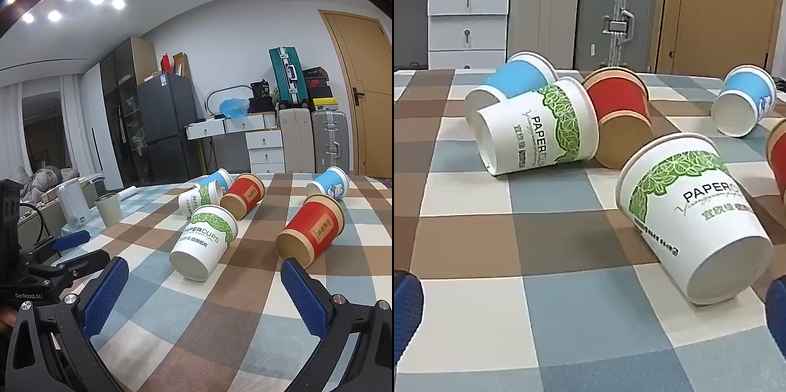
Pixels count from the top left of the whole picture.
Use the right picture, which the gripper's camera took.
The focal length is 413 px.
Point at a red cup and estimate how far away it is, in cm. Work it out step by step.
Pixel: (620, 119)
Endpoints: (598, 120), (649, 111)
Apparent size = sqrt((649 - 598)^2 + (120 - 111)^2) = 52 px
Actual size: about 4.6 cm
Distance from the camera = focal length * actual size / apparent size = 413 * 4.6 / 52 = 36.5 cm
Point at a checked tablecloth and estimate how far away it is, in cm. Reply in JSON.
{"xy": [469, 337], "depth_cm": 18.7}
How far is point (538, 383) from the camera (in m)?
0.166
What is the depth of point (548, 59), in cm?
184.6
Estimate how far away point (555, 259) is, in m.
0.250
